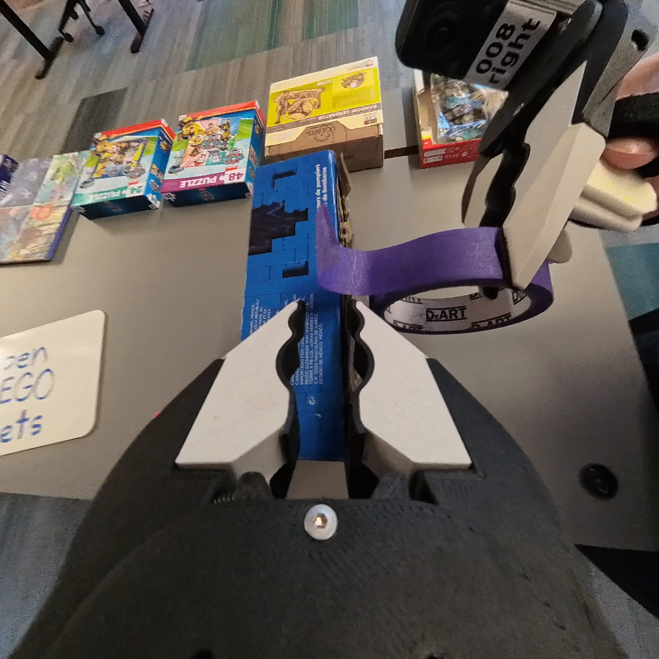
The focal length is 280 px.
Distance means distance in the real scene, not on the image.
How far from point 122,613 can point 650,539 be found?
0.471 metres

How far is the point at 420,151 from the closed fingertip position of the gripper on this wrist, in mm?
458

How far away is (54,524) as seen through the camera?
3.936ft

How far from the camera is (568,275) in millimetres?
382

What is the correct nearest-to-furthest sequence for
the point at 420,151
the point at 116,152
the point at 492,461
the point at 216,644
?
1. the point at 216,644
2. the point at 492,461
3. the point at 420,151
4. the point at 116,152

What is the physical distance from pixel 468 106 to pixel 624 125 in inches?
18.13

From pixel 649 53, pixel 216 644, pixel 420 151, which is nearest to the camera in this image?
pixel 216 644

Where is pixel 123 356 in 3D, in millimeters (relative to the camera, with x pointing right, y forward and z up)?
(-362, 486, -47)

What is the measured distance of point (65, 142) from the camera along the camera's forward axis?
6.983ft

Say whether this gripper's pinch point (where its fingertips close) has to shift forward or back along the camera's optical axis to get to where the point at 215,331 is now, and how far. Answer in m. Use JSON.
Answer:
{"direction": "forward", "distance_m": 0.314}

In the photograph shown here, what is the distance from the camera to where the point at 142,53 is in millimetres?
2307

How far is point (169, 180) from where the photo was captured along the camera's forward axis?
1.793ft

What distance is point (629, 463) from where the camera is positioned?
1.011ft

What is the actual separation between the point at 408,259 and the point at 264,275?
0.084 m

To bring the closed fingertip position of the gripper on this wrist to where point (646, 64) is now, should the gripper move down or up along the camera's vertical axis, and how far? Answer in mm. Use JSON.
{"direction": "up", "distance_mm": 119}

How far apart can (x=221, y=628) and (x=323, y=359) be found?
103mm

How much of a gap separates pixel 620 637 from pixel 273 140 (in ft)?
5.069

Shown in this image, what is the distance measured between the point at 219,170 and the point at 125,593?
621mm

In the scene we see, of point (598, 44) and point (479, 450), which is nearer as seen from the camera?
point (479, 450)

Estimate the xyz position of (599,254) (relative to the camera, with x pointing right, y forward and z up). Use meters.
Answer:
(0.374, 0.382, 0.103)

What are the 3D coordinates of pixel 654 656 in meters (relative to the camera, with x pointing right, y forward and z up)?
(0.890, 0.758, -0.897)

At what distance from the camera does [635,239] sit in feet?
3.580

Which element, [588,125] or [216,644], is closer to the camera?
[216,644]

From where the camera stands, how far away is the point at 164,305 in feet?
1.654

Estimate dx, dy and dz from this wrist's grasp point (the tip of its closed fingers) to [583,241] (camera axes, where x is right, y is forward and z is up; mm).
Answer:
(362, 240, 111)

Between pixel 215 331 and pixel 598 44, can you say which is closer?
pixel 598 44

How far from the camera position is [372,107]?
1.519ft
